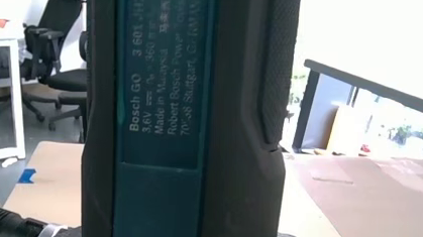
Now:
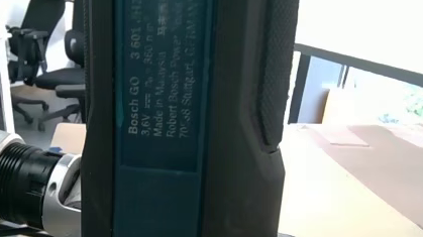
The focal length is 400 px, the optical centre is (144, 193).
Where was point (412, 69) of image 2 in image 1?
[418, 95]
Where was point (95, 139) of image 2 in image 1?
on the gripper
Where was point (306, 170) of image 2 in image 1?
hidden
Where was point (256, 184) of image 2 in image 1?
on the gripper
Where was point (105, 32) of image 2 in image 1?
on the gripper
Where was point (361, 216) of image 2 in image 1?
out of view
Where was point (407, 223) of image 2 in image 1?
out of view
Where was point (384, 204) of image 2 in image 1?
out of view
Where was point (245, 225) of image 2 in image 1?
on the gripper
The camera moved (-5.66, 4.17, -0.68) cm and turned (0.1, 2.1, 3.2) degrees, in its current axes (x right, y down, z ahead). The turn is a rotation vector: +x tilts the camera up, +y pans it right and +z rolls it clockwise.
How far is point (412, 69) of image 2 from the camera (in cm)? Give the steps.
Match in image 1: (418, 95)
Lens distortion: small
Corrected for the turn = (418, 95) rotated by (-0.1, -2.1, -3.2) degrees = (391, 84)
Disparity in x = 391 − 412 = -21 px
Pixels from centre = 391 − 144 = 247 px
Depth = (focal length × move right − pixels from centre × move ahead) / disparity = (400 × (-5.66) − 247 × (-0.68)) / (-21) = (-2264 − (-167.96)) / (-21) = -2096.04 / (-21) = 99.8 cm
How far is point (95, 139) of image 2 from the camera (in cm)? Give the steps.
Match in image 1: it moves with the camera, so can't triangulate
Depth by eye ≈ 6.7 cm
